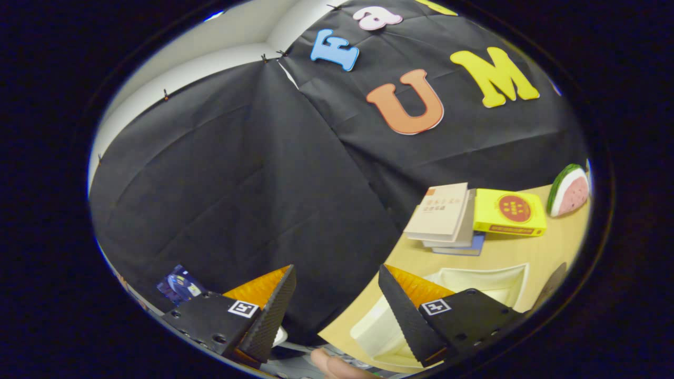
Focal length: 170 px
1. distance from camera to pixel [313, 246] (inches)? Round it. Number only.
34
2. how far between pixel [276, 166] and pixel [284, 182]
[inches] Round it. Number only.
4
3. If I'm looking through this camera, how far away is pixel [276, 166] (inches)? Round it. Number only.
31
